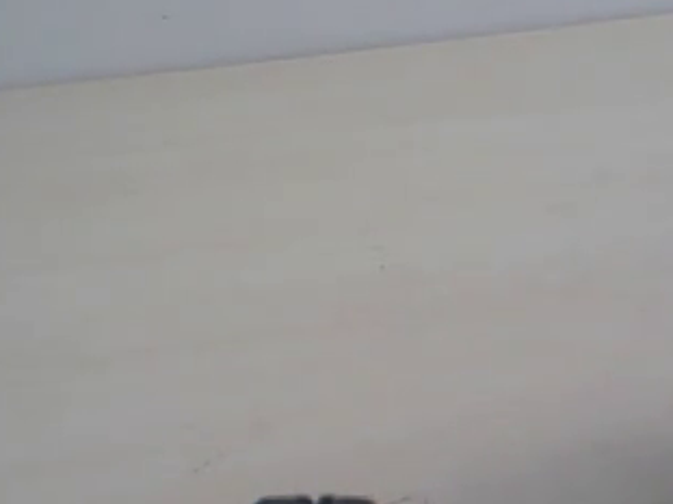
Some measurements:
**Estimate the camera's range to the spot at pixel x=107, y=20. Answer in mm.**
Roughly 646 millimetres.

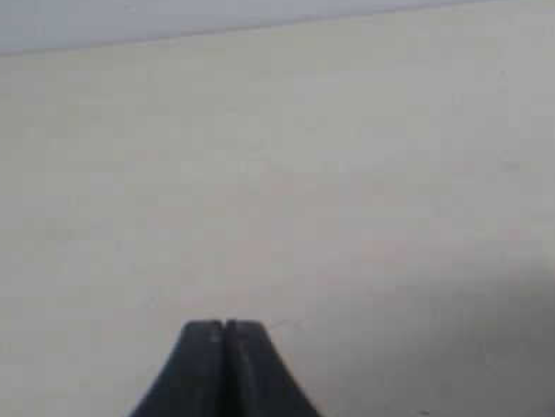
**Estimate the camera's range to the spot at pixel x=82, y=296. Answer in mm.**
Roughly 381 millimetres.

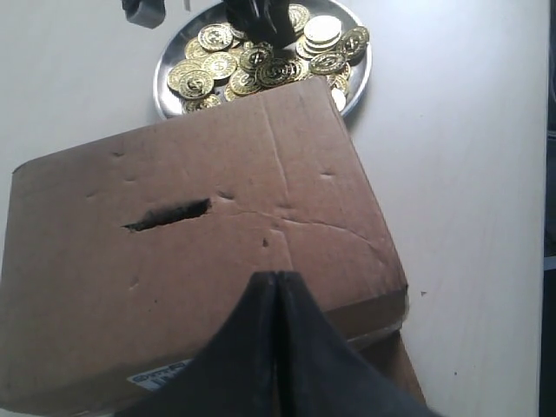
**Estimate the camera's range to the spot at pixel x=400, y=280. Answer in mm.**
Roughly 187 millimetres.

